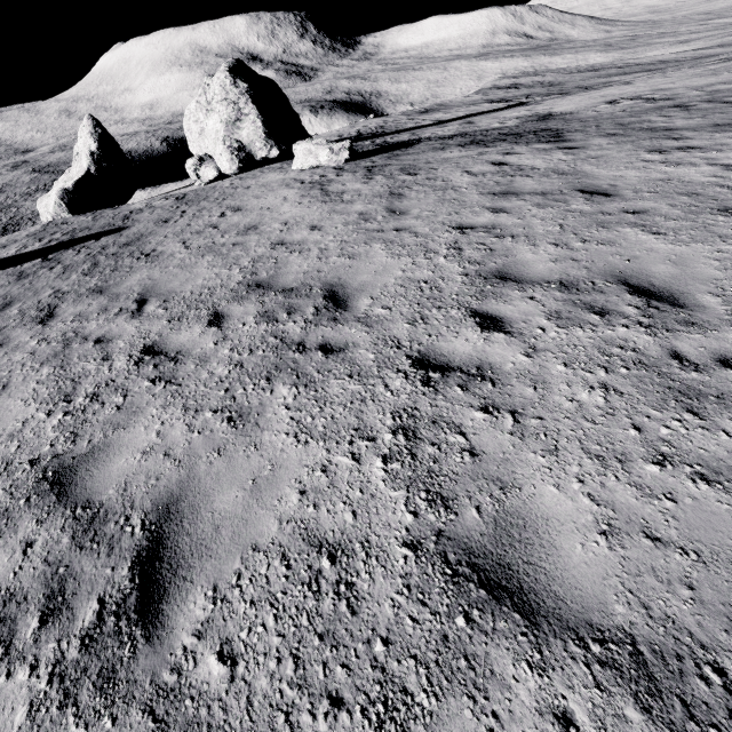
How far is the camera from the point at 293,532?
285cm

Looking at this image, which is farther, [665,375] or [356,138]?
[356,138]

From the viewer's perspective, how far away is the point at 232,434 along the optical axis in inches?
149

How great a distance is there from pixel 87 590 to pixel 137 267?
8.18 m

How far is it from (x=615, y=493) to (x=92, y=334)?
7.58m

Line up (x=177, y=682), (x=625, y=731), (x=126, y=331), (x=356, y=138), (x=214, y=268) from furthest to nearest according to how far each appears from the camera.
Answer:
(x=356, y=138) > (x=214, y=268) > (x=126, y=331) > (x=177, y=682) > (x=625, y=731)

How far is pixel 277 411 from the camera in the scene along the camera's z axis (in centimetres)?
393

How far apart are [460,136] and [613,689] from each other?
64.8 ft

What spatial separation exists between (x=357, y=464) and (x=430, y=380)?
4.09 ft

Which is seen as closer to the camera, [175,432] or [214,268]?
[175,432]

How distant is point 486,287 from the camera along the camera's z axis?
5.14m

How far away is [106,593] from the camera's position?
273 cm

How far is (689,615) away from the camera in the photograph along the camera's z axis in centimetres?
206

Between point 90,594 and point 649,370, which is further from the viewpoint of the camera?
point 649,370

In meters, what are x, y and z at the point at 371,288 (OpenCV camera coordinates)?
(0.08, -1.22, 5.77)

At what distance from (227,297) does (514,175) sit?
25.3 feet

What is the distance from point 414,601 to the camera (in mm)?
2348

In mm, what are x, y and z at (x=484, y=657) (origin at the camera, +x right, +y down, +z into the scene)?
(672, 1651, 2076)

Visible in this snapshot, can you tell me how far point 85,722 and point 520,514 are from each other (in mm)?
3007

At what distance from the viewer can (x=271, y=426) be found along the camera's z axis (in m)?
3.77

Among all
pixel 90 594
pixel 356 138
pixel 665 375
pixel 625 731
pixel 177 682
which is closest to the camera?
pixel 625 731

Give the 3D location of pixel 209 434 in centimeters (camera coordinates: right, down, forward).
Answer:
(-164, 71, 384)

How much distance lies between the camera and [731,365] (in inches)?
132
